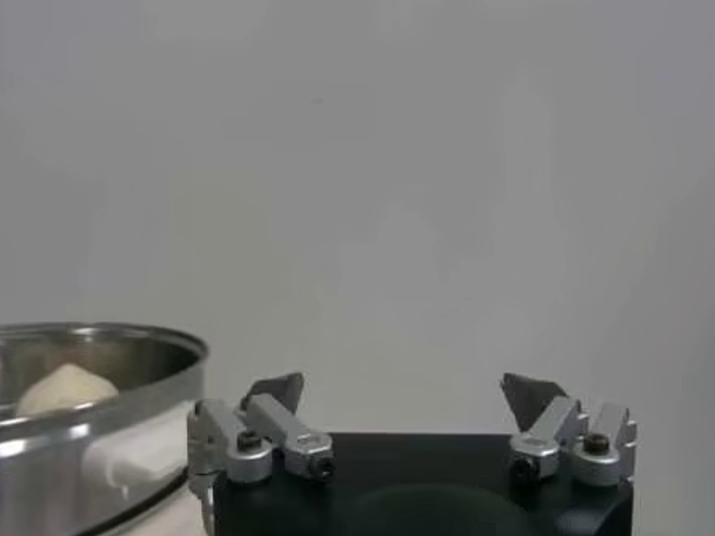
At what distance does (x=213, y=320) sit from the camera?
2.180 ft

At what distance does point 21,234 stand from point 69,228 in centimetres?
8.3

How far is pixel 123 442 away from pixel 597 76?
1.712 feet

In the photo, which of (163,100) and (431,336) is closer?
(431,336)

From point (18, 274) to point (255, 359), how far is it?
14.97 inches

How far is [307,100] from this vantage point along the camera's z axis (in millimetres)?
613

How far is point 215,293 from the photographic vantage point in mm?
662

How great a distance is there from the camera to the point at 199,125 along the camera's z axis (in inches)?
25.90

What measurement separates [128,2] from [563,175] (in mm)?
586

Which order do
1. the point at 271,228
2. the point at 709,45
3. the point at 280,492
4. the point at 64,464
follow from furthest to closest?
the point at 271,228 → the point at 709,45 → the point at 64,464 → the point at 280,492

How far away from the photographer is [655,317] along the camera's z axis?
518 millimetres

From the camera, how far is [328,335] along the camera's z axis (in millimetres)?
620

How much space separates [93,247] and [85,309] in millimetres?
85

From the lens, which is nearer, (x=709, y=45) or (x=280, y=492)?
(x=280, y=492)

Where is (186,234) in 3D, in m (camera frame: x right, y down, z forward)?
(-0.216, -0.043, 0.671)

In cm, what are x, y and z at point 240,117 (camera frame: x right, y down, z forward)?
(-14.1, -18.3, 64.1)

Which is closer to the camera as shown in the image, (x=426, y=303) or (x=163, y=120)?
(x=426, y=303)

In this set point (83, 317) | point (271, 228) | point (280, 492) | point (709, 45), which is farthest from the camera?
point (83, 317)

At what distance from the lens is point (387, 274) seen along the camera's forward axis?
1.953 ft

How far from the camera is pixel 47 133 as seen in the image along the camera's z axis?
2.390 feet

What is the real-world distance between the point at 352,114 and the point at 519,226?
0.226 m

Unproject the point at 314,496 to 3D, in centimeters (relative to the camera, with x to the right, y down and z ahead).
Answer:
(-1.1, 5.9, 13.7)

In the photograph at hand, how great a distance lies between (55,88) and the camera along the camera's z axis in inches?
28.41
